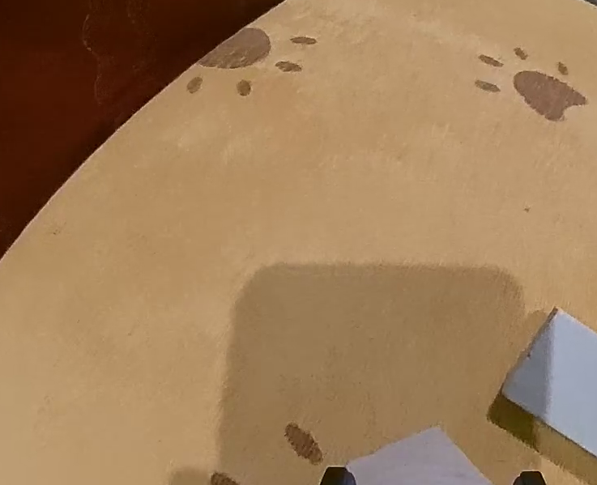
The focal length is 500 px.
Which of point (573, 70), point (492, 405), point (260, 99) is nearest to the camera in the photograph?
point (492, 405)

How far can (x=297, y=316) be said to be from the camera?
153 mm

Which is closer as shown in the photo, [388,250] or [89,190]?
[388,250]

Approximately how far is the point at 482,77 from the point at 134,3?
16.8 centimetres

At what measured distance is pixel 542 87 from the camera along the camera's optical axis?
0.229m

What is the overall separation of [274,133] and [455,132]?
0.247 feet

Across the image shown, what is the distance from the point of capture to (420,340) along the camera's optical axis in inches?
5.76

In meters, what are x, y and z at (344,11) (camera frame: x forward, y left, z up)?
(0.268, -0.018, 0.135)

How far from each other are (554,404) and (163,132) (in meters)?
0.181

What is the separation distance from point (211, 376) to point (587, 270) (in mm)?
136

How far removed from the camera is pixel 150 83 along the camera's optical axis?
23.1 centimetres

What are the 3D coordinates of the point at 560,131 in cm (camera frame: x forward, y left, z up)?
(20.7, -11.7, 5.7)

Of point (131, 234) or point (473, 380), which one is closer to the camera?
point (473, 380)

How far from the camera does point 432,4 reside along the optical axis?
0.279 m

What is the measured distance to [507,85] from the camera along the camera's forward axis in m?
0.227

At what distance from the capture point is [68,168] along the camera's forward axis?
0.203 meters

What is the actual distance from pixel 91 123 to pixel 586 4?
1.119 ft

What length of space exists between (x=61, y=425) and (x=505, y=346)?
14.1cm

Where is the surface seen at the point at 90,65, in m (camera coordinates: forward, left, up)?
(0.195, 0.093, 0.079)

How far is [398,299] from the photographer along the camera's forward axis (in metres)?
0.155

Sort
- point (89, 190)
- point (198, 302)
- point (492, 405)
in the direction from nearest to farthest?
point (492, 405)
point (198, 302)
point (89, 190)

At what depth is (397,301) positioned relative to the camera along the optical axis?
15.5cm
